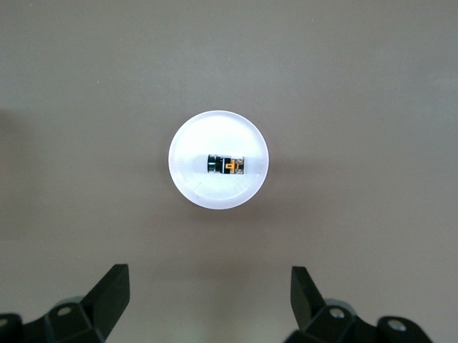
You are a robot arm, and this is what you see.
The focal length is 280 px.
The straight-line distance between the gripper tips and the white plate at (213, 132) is 14.8 inches.
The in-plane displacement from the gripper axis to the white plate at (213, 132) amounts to 0.7 inches left and 3.7 inches up.
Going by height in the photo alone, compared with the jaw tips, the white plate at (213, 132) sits higher.
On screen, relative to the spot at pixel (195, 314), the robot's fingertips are higher.
